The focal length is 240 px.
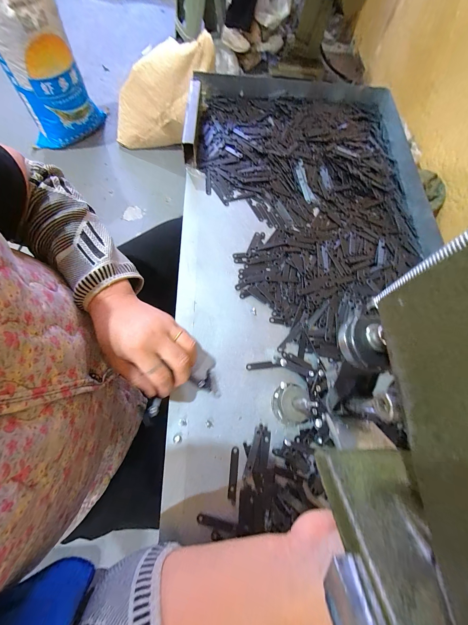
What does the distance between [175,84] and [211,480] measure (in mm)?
1690

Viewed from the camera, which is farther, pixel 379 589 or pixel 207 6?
pixel 207 6

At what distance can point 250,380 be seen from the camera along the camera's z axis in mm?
310

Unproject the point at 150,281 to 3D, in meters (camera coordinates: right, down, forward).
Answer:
(-0.158, -0.059, 0.465)

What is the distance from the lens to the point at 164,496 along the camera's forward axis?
0.26 metres

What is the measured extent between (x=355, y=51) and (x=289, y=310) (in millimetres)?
2756

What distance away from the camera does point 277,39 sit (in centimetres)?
173.3

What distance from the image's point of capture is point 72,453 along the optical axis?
0.23 m

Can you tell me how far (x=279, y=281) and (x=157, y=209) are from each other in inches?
49.01

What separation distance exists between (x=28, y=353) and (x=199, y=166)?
1.269 feet

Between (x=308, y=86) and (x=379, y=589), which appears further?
(x=308, y=86)

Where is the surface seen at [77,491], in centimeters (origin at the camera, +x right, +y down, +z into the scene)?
(-15.5, 17.7, 24.2)

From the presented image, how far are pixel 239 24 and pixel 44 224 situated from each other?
2474 millimetres

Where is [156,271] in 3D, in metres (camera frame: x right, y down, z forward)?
(-0.150, -0.078, 0.471)

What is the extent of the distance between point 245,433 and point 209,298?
0.589 feet

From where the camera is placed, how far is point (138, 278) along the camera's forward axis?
1.073 ft

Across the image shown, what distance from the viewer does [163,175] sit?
4.762 feet

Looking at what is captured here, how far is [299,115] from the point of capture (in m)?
0.48

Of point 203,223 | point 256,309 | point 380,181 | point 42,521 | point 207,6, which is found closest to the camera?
point 42,521

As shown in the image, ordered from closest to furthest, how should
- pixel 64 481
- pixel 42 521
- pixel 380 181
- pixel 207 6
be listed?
pixel 42 521, pixel 64 481, pixel 380 181, pixel 207 6

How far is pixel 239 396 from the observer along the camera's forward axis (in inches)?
11.93

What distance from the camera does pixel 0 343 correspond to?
0.590 ft
